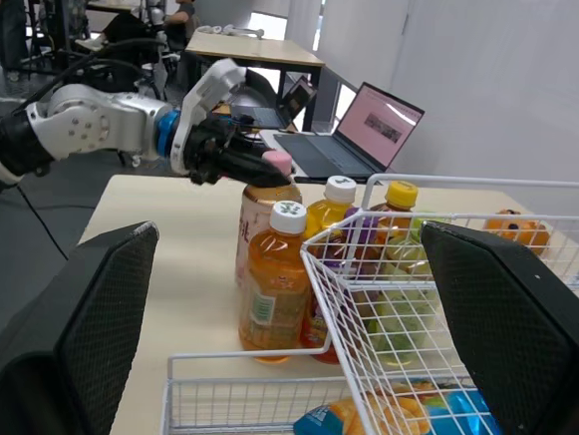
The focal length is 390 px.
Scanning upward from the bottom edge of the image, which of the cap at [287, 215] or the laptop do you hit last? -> the laptop
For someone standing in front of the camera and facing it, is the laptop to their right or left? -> left
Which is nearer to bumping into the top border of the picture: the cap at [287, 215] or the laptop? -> the laptop
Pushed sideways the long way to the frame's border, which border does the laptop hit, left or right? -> left
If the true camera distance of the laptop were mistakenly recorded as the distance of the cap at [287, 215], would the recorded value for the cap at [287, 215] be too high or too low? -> too high
